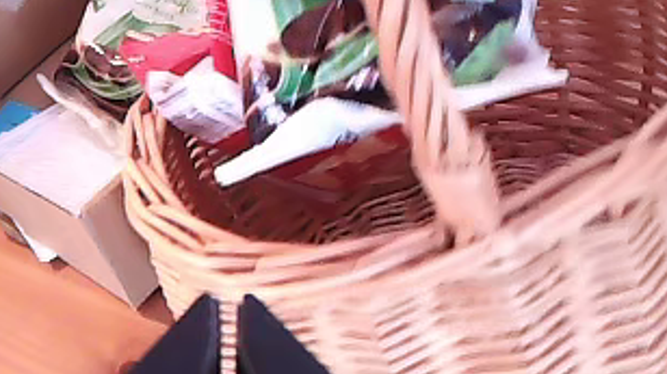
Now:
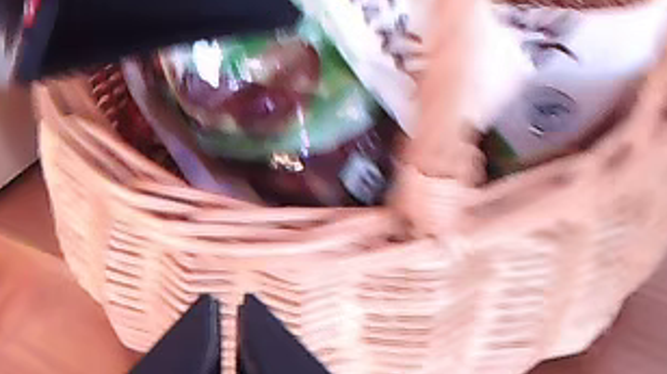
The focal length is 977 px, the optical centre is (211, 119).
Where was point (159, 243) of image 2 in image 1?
hidden
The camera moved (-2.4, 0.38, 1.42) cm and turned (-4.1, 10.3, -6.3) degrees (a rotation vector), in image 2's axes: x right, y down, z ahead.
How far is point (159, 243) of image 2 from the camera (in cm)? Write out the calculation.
Same point in image 1: hidden, so can't triangulate
Depth ≈ 27.3 cm
